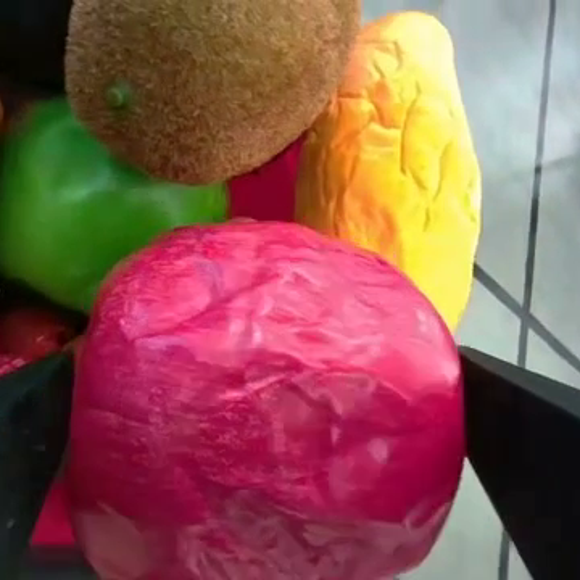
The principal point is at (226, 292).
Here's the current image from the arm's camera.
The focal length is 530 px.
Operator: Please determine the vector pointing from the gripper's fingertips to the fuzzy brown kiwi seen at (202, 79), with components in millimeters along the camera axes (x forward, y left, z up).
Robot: [-8, 15, 58]
